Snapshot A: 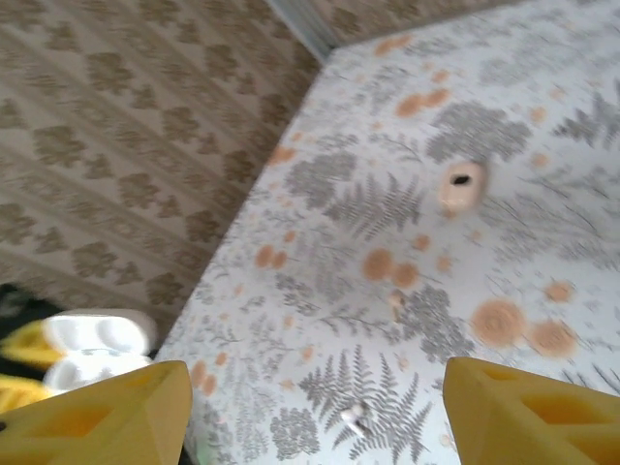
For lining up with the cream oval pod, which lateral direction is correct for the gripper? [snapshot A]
right
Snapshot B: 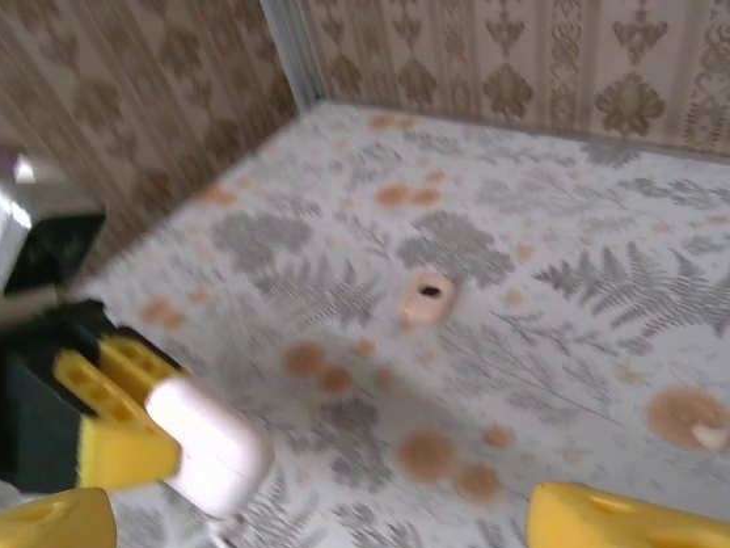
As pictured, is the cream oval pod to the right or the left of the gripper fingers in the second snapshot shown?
left
